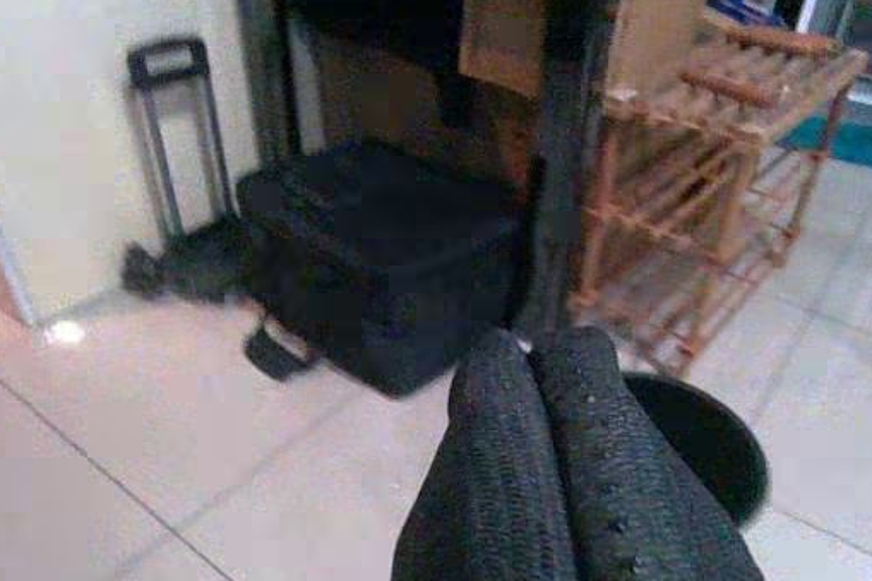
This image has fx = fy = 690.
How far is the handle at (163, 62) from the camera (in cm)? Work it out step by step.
Real size ~ 13.7 cm
Edge pixels: (128, 70), (206, 54)
Size in pixels = sqrt((206 - 128)**2 + (70 - 54)**2) = 80 px
Depth = focal length * real size / size in pixels = 690 * 13.7 / 80 = 118.2 cm
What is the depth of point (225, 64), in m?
1.252
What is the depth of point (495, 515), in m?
0.061
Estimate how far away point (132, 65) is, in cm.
109.8
